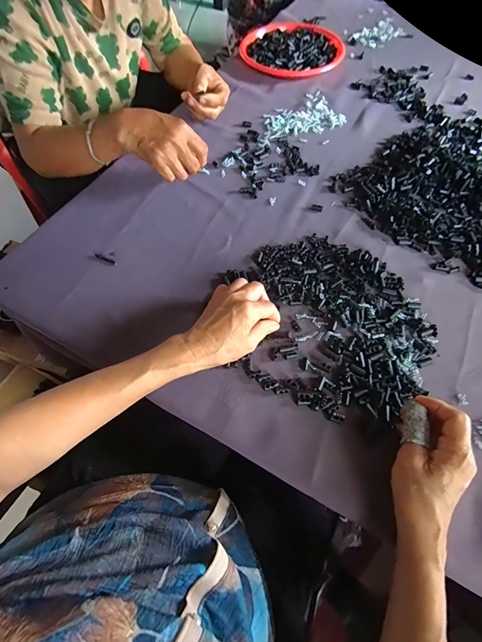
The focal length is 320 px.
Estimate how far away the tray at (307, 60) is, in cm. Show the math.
Endpoints: (238, 50), (345, 50)
Real size ~ 25.0 cm
Size in the image = 345 - 238 = 107 px
Distance from the camera = focal length * real size / size in the image = 320 * 25.0 / 107 = 74.8 cm
